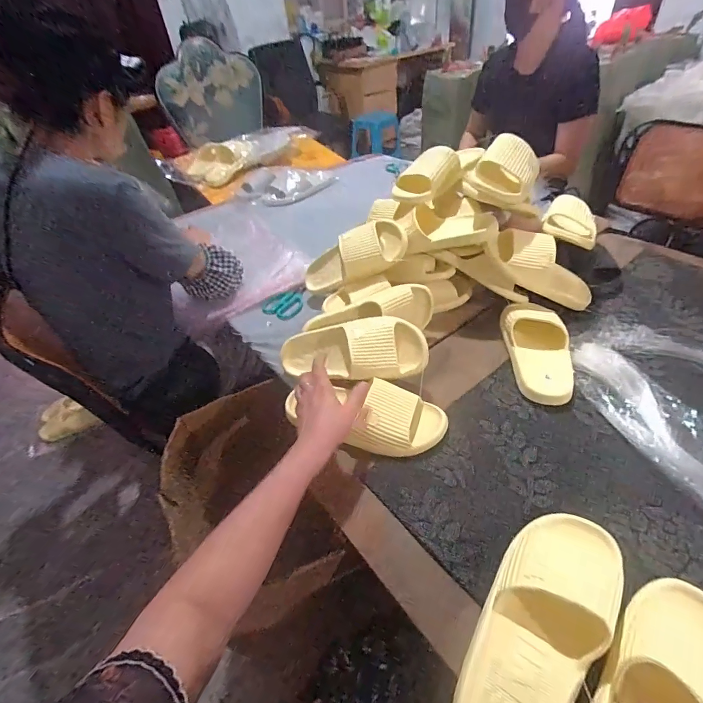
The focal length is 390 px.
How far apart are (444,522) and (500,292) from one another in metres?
0.456

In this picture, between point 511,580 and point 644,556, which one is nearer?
point 511,580

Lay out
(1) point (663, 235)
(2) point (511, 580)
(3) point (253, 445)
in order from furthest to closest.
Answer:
(1) point (663, 235), (3) point (253, 445), (2) point (511, 580)

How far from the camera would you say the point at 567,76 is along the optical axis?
3.763 feet

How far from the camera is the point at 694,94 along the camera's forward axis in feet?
5.994

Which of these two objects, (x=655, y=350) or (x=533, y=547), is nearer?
(x=533, y=547)

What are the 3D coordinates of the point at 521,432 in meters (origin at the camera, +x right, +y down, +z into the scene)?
(0.255, 0.122, 0.584)

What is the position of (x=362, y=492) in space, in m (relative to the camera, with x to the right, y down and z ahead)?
(0.015, 0.195, 0.538)

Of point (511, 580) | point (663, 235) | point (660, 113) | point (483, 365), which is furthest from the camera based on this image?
point (660, 113)

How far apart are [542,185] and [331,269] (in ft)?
2.667

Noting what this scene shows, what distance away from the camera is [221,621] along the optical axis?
379 millimetres

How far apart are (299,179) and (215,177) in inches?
13.29

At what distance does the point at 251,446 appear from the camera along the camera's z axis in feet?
2.720

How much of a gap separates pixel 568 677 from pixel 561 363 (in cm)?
43.6

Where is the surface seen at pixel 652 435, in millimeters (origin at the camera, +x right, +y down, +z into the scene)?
(421, 118, 544)

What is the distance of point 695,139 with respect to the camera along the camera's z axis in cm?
185.5

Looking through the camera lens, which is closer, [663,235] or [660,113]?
[663,235]

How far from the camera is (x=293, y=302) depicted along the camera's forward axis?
86.4 centimetres

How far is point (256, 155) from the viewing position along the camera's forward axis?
1.431 m

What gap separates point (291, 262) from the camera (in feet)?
2.876

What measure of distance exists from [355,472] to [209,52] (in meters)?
1.741

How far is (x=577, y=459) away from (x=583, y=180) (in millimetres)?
2273

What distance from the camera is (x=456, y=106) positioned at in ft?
6.788
